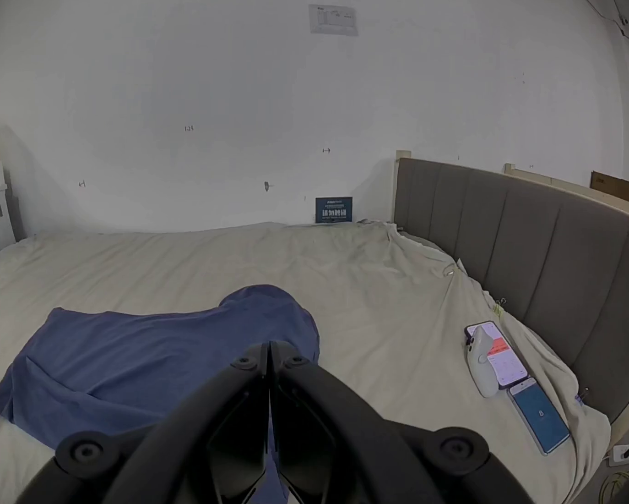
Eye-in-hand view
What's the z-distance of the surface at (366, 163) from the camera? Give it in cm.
115.7
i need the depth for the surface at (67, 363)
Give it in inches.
12.1
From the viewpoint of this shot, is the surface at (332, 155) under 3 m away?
Yes
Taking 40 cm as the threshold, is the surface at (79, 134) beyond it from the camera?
Yes
